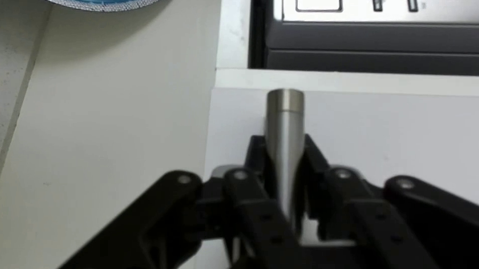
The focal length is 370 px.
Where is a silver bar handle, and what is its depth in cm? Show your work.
Pixel: (285, 122)
Edge pixels: (269, 154), (302, 154)
Size in pixels = 302 - 269 = 33 px
Physical size ≈ 1.3 cm
Distance from the camera = focal length × physical size / size in pixels = 370 × 1.3 / 33 = 14.6 cm
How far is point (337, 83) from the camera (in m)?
0.204
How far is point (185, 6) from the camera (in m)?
0.689
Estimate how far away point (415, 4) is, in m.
0.233
